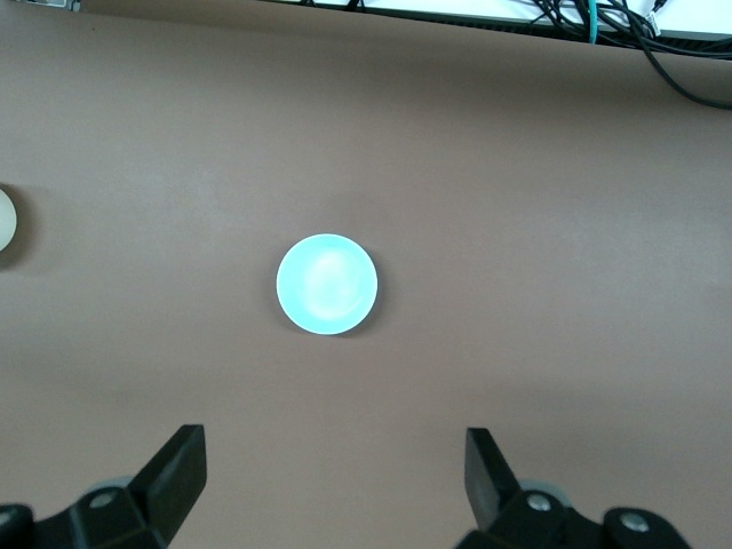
The camera is separated from pixel (185,81) by 58 centimetres.
The camera is separated from the brown table seen at (550,229) by 57 centimetres.
The camera is separated from the white bowl seen at (6,217) by 56 centimetres.
